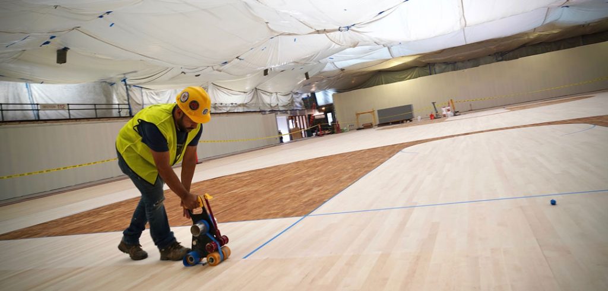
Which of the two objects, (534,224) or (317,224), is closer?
(534,224)

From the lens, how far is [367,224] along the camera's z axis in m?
2.50

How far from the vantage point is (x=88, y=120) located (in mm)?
13430

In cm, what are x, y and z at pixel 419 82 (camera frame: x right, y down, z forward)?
(922, -505, 2709)

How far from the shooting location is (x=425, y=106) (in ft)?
88.8

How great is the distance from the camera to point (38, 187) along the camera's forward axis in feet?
39.1

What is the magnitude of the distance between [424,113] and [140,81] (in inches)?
815

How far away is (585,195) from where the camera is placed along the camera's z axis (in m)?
2.34

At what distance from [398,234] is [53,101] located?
1599 cm

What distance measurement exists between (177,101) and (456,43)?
68.9 feet

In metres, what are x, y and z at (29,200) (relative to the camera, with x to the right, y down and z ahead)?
(-7.92, 1.59, 9.81)

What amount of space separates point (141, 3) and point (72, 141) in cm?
726

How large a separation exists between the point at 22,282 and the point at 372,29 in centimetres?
1316

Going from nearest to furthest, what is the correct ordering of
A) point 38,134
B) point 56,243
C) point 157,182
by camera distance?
point 157,182
point 56,243
point 38,134

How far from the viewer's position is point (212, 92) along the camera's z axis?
782 inches

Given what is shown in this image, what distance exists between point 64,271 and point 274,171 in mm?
4508

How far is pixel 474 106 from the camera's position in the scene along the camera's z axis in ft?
84.9

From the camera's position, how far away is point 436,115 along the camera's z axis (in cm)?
2270

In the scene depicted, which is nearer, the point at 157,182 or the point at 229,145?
the point at 157,182

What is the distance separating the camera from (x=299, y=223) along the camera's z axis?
2846mm

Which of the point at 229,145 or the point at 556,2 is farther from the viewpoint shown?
the point at 229,145

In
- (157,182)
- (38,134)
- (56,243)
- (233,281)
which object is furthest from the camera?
(38,134)

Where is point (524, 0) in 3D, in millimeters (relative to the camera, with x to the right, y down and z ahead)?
(8345, -5492, 12836)
